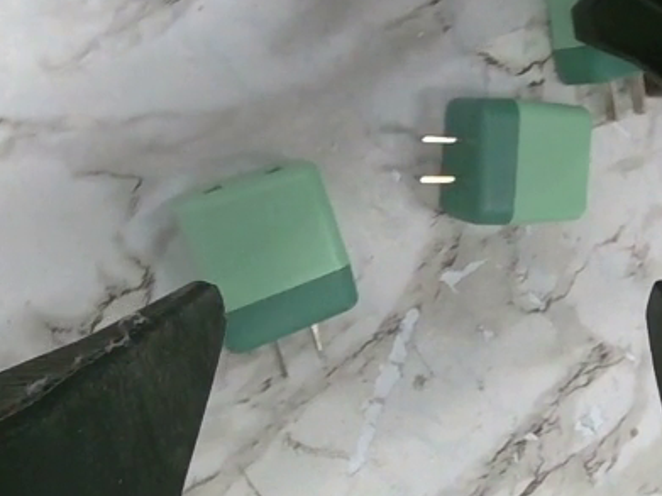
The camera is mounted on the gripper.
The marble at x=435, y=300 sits 0.260 m from the camera.
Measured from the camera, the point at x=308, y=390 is 0.251 m away.
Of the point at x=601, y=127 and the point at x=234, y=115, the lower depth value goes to the point at x=234, y=115.
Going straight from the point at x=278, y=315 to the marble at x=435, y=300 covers 0.069 m.
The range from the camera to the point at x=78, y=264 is 0.223 m.
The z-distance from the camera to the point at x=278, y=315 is 0.214 m.
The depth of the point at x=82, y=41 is 0.212 m.
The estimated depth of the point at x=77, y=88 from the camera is 0.214 m.
